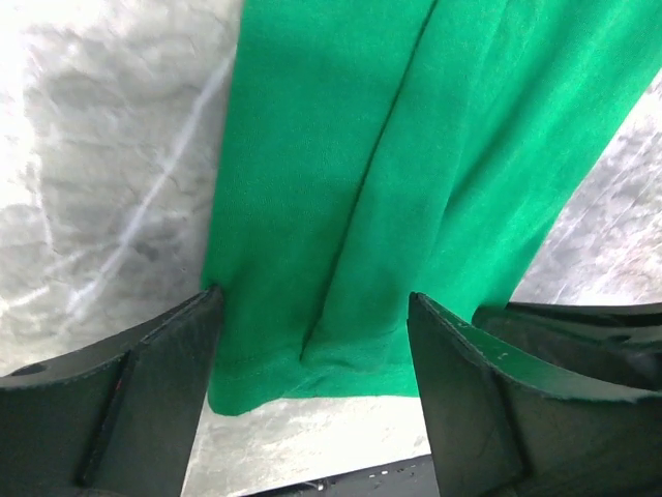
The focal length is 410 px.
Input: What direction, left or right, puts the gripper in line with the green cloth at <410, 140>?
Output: Right
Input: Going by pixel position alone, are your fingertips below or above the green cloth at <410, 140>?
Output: Below
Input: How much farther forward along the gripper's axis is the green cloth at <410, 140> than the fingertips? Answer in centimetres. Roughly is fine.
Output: 4 cm
